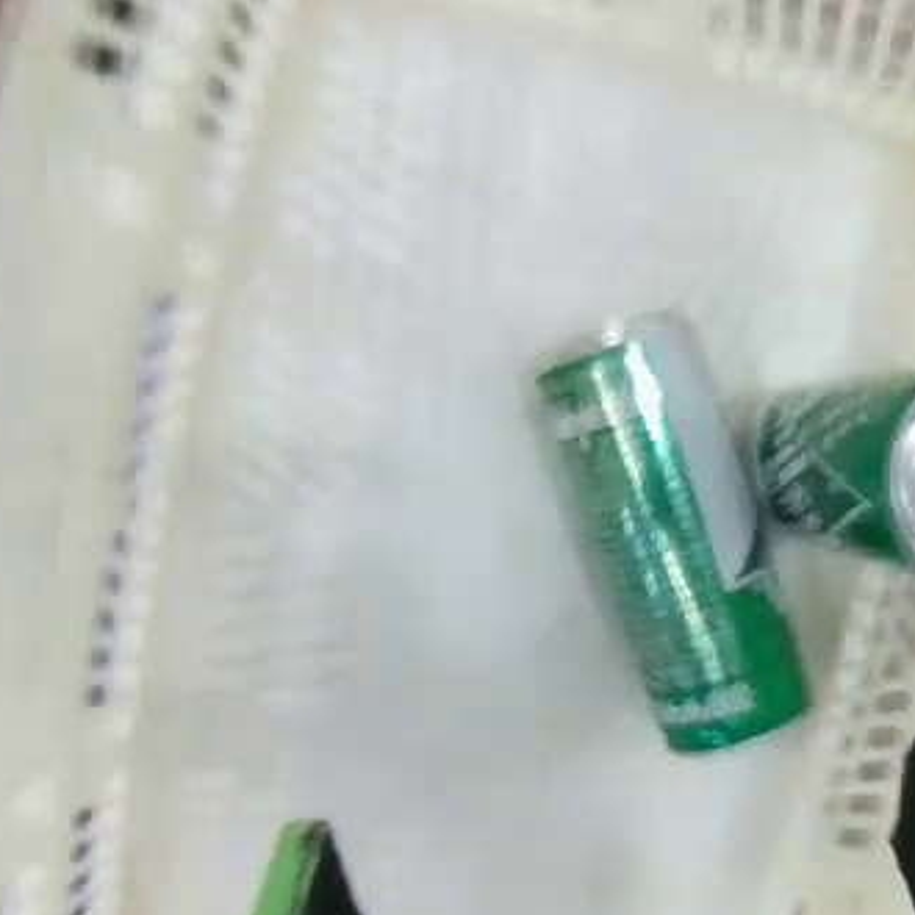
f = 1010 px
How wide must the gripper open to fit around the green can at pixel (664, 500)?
About 2.0 inches

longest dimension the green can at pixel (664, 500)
About 5.1 inches

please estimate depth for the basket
About 12.2 inches

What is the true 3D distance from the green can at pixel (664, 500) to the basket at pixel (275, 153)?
About 6.8 inches

